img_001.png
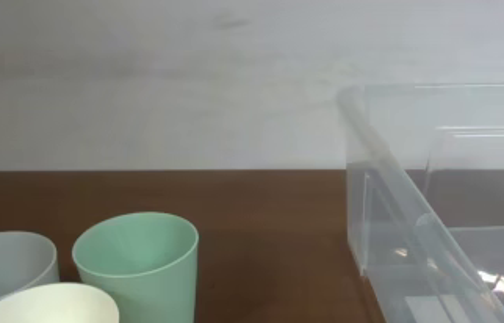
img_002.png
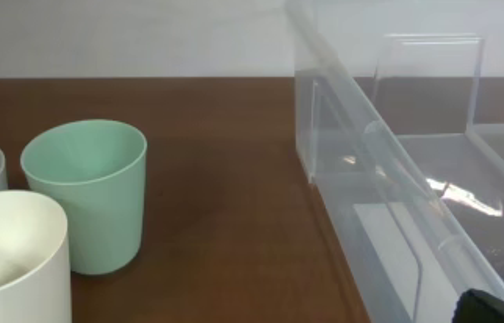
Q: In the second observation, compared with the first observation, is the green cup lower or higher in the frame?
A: Higher
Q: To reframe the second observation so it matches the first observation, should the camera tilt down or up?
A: Up
